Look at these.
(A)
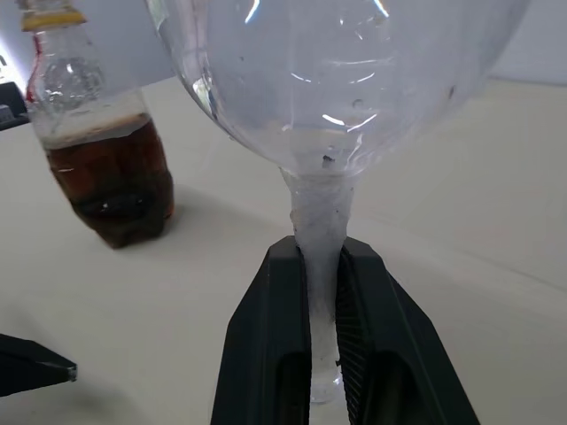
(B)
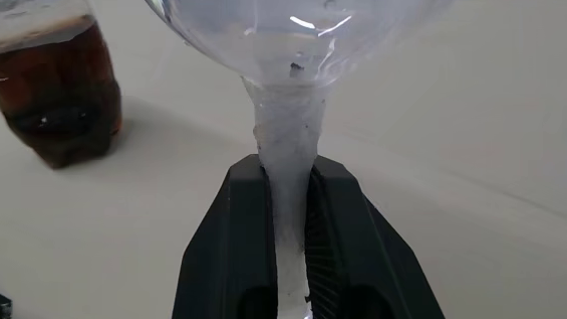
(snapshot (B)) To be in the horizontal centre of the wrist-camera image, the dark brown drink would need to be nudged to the right.
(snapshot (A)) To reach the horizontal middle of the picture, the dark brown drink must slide right.
